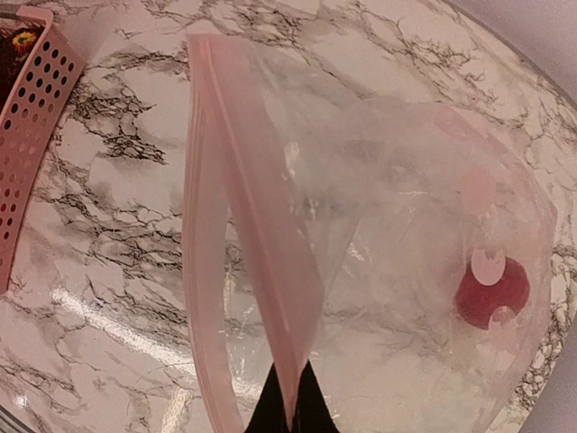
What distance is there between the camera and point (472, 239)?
27.5 centimetres

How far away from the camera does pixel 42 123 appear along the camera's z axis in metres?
0.226

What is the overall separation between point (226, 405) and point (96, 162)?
0.860 feet

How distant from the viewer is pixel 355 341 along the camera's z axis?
26.6 cm

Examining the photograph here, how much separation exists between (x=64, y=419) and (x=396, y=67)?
0.533 m

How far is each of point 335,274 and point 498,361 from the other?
0.240 metres

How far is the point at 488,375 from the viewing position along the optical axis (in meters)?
0.274

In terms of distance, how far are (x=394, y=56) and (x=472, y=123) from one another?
110 millimetres

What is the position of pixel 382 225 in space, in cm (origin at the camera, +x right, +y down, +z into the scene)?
(9.2, 1.1, 27.0)

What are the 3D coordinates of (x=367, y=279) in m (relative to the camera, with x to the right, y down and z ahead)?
(0.078, 0.059, 0.268)

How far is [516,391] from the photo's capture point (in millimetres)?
277

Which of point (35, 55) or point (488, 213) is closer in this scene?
point (35, 55)

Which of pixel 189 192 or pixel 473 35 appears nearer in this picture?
pixel 189 192

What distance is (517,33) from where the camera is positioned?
28.0 cm

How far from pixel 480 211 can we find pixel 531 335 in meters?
0.187

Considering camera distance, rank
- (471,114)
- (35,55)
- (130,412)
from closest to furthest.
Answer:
(35,55) < (130,412) < (471,114)

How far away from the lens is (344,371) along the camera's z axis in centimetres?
26.4

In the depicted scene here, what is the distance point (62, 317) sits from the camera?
24.8cm

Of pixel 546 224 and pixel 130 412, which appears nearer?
pixel 130 412

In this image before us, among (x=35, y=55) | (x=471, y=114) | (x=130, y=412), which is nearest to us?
(x=35, y=55)

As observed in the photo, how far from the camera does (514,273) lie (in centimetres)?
27.2

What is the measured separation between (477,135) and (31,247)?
19.02 inches

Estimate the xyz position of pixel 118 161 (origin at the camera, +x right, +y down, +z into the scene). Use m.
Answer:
(-0.149, -0.047, 0.257)
